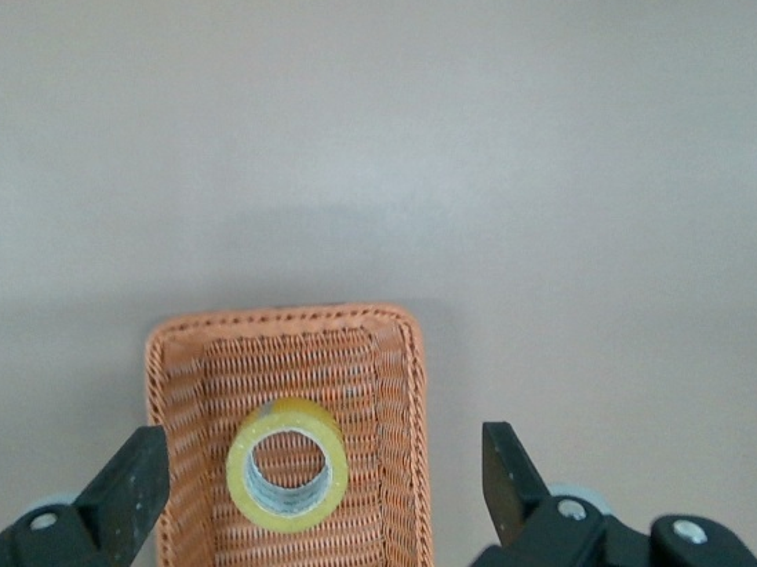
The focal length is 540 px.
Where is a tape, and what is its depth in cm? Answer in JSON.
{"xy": [276, 508], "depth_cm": 48.9}
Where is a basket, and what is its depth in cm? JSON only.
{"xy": [352, 359], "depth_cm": 53.0}
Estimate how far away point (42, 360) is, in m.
0.513
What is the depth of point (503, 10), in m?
0.539
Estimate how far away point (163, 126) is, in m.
0.517
